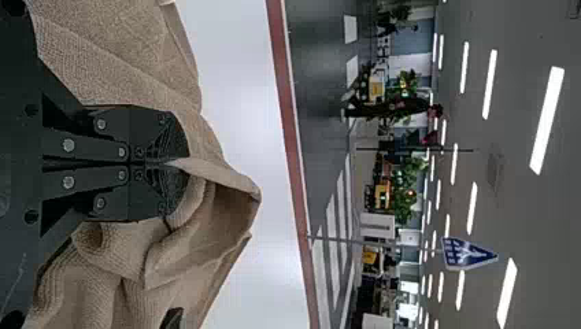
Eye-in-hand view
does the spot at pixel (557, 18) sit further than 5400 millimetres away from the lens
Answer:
No.
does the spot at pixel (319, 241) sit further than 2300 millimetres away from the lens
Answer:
Yes.
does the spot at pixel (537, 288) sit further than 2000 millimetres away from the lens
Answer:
Yes.
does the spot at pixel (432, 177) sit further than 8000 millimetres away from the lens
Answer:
Yes.
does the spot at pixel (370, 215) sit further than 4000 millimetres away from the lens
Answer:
Yes.
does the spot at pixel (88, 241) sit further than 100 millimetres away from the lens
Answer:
Yes.
